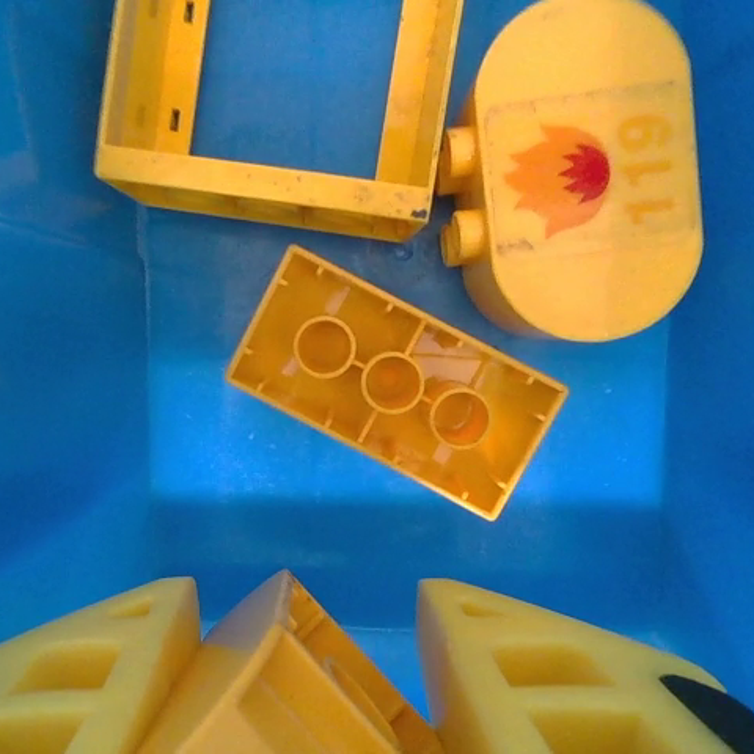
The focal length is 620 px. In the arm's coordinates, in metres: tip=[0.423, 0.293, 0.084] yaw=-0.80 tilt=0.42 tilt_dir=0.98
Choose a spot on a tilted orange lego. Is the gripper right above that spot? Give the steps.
Tilted orange lego: pixel (285, 684)
Going straight down, the gripper lands at: (309, 609)
Offset right in the image ≈ 0.001 m
Offset up in the image ≈ 0.006 m, after correcting for the viewing angle (in raw pixels, the point is below the landing spot)
Image right, in the arm's axes = (cos(yaw), sin(yaw)) = (cos(-0.80), sin(-0.80)) = (0.697, -0.717)
Image up, in the arm's axes = (-sin(yaw), cos(yaw)) = (0.717, 0.697)
Move = offset right × image right + offset up × image up = 0.001 × (0.697, -0.717) + 0.006 × (0.717, 0.697) = (0.005, 0.003) m
Target = tip + move = (0.423, 0.293) + (0.005, 0.003) = (0.428, 0.296) m
Length of the move = √(0.005² + 0.003²) = 0.006 m
Lined up (within 0.02 m)? 0.006 < 0.02, so yes
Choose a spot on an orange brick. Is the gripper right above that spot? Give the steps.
Orange brick: pixel (395, 382)
Going straight down, the gripper lands at: (309, 609)
Offset right in the image ≈ 0.016 m
Offset up in the image ≈ 0.033 m
Image right, in the arm's axes = (cos(yaw), sin(yaw)) = (cos(-0.80), sin(-0.80)) = (0.697, -0.717)
Image up, in the arm's axes = (-sin(yaw), cos(yaw)) = (0.717, 0.697)
Move = offset right × image right + offset up × image up = 0.016 × (0.697, -0.717) + 0.033 × (0.717, 0.697) = (0.035, 0.012) m
Target = tip + move = (0.423, 0.293) + (0.035, 0.012) = (0.458, 0.305) m
Length of the move = √(0.035² + 0.012²) = 0.037 m
Lined up (within 0.02 m)? 0.037 ≥ 0.02, so no
